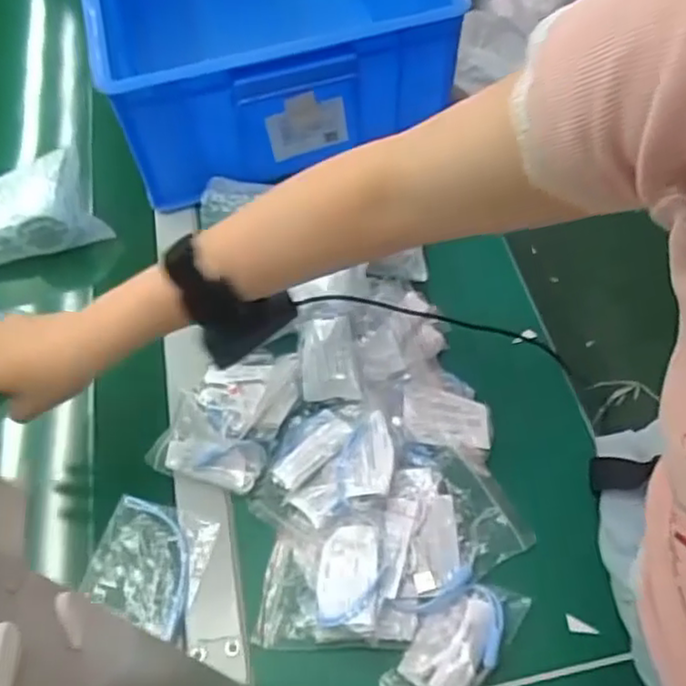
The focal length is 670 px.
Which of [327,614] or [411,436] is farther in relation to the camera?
[411,436]

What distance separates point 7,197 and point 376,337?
1.268 ft

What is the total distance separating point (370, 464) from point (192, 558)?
0.156 metres

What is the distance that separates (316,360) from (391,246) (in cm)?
18.8

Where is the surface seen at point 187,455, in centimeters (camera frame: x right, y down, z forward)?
(-12.5, 8.9, 54.3)

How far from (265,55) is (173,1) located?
0.489m

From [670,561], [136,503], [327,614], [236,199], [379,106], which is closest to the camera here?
[670,561]

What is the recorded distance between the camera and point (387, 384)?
21.61 inches

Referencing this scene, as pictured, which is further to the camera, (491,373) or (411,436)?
(491,373)

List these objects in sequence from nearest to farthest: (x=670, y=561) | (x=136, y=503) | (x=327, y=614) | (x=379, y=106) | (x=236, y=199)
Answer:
1. (x=670, y=561)
2. (x=327, y=614)
3. (x=136, y=503)
4. (x=236, y=199)
5. (x=379, y=106)

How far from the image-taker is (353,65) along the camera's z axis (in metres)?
0.605

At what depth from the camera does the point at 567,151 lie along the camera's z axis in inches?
9.78

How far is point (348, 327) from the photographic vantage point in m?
0.540

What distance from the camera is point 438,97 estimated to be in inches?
27.42

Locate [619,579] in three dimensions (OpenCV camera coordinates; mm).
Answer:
(183, 156, 462)

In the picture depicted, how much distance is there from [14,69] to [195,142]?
39.28 inches

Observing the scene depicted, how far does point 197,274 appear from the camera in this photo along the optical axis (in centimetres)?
40.6

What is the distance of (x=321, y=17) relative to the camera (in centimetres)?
108.0

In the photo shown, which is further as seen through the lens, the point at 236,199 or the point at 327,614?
the point at 236,199

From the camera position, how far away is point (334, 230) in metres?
0.383

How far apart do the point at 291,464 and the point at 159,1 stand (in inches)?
29.94

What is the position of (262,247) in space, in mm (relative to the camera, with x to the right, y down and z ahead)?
(-47, -56, 390)

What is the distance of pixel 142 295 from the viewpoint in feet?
1.338
